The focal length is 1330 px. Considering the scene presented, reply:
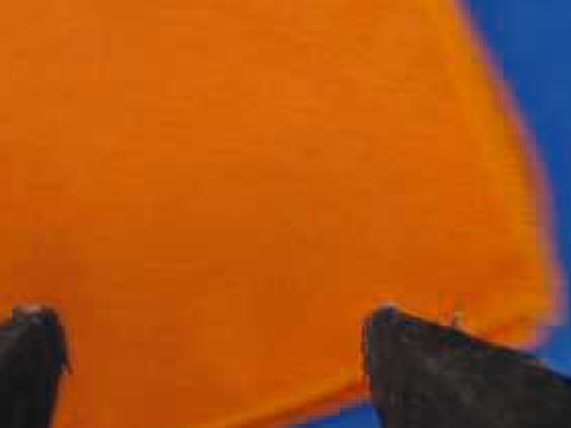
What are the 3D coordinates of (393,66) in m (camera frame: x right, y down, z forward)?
(0.029, -0.040, 0.368)

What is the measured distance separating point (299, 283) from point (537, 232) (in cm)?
6.3

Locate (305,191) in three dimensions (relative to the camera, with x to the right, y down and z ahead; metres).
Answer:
(0.005, -0.006, 0.349)

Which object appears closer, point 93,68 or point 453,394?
point 453,394

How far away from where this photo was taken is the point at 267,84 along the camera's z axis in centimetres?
36.3

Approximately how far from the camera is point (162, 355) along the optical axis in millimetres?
323

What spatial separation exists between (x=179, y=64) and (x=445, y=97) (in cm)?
7.3

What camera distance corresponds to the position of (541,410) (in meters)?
0.117

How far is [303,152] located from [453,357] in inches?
8.73

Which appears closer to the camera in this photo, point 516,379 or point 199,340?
point 516,379

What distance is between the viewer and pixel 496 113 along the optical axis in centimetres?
36.3

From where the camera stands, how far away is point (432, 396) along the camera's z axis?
136 millimetres

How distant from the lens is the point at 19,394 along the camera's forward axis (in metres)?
0.145

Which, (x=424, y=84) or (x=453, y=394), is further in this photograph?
(x=424, y=84)

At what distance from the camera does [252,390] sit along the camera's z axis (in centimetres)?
32.2

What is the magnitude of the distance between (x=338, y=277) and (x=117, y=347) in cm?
5.9

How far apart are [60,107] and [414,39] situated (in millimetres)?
99

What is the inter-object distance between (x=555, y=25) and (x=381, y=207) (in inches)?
3.09

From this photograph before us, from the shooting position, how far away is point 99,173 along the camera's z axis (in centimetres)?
34.6

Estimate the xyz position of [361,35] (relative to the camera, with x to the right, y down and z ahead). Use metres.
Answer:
(0.021, -0.049, 0.372)

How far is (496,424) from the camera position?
11.9 centimetres
